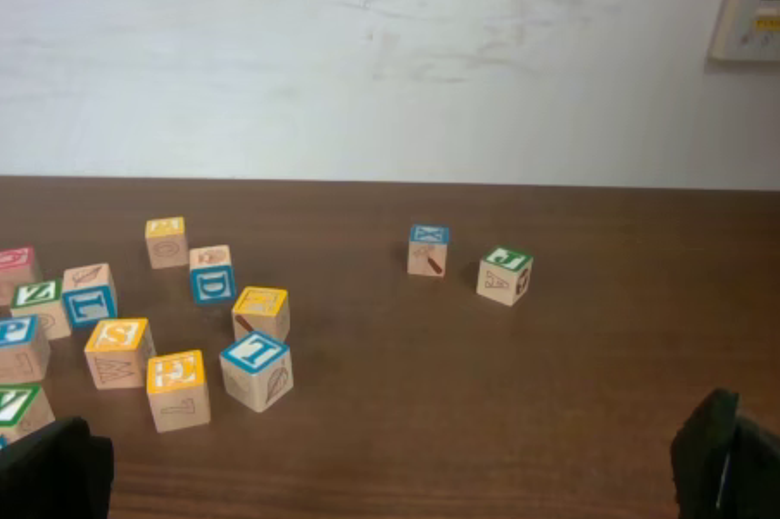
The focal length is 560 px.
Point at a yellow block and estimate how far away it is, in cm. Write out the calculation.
Pixel: (118, 352)
Opposite edges: (119, 318), (119, 388)
Span in the image = 388 − 318 = 70 px
Physical span ≈ 4.4 cm
Distance = focal length × physical span / span in the image = 560 × 4.4 / 70 = 35.2 cm
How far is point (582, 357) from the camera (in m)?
0.377
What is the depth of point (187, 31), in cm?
56.6
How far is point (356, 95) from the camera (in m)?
0.593
